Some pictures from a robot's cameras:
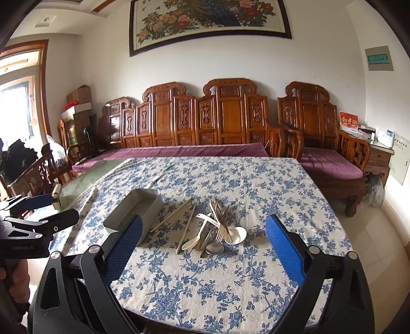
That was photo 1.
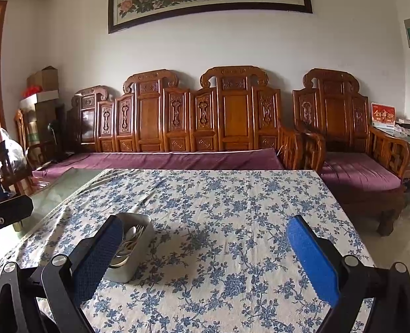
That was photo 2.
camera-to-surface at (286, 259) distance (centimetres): 43
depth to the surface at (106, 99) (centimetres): 170
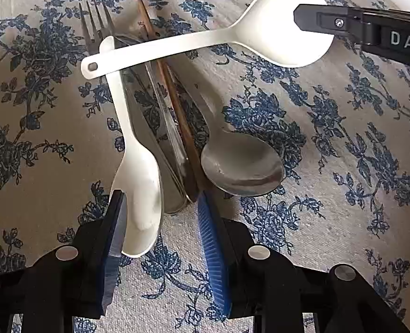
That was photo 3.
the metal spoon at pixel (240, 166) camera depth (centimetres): 16
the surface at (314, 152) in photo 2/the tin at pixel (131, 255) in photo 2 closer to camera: tin at pixel (131, 255) in photo 2
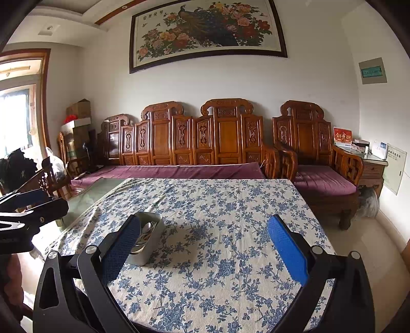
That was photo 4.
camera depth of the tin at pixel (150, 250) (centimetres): 42
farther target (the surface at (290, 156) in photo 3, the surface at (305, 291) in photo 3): surface at (290, 156) in photo 3
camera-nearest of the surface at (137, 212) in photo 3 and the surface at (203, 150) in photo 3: surface at (137, 212) in photo 3
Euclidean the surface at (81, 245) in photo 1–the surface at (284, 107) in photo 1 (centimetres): 171
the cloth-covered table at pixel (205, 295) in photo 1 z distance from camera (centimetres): 24
